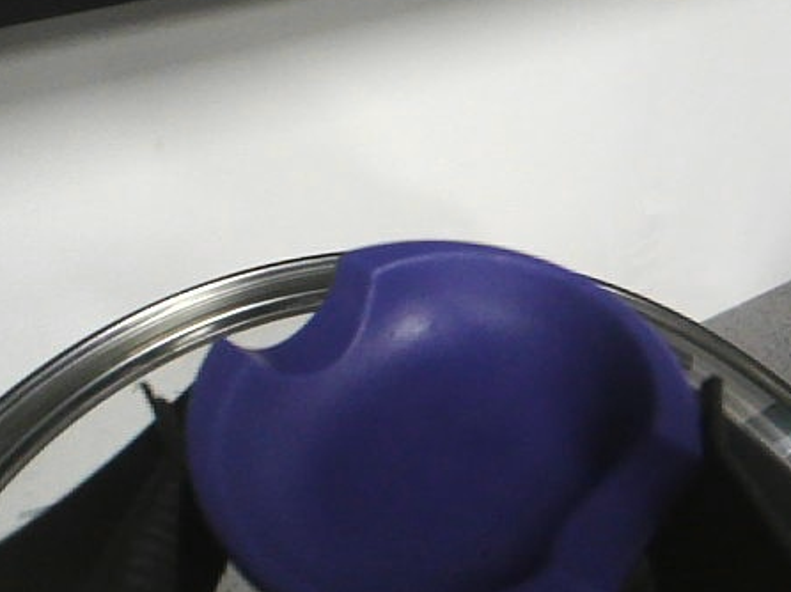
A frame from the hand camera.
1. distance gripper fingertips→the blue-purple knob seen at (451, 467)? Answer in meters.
0.010 m
